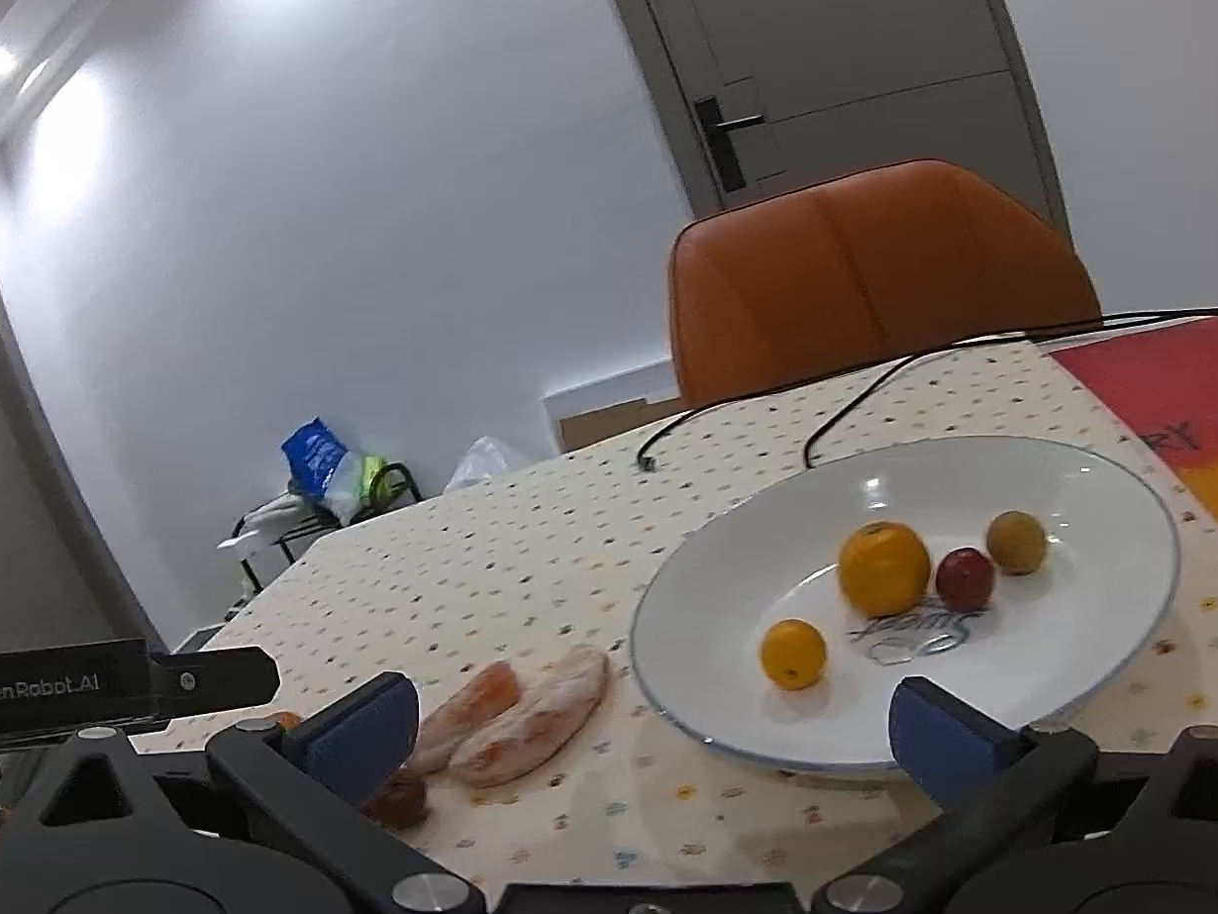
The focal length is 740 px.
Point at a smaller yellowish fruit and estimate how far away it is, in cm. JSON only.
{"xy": [790, 647], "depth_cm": 25.5}
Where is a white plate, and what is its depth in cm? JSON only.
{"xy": [1061, 629], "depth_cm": 23.7}
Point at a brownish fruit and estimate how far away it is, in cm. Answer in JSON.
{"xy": [1016, 540], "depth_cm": 26.7}
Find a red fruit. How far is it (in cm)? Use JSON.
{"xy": [966, 575], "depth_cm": 26.2}
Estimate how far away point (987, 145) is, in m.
1.49
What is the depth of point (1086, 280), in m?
0.68
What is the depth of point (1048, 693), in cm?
20.0
